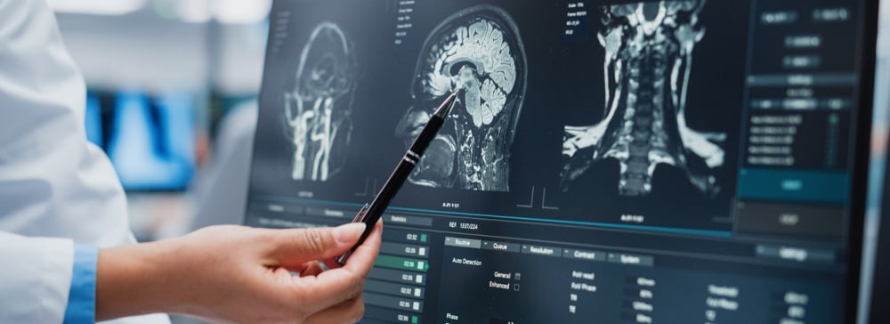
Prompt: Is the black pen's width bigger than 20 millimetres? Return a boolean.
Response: False

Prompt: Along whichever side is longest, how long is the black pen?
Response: 130 millimetres.

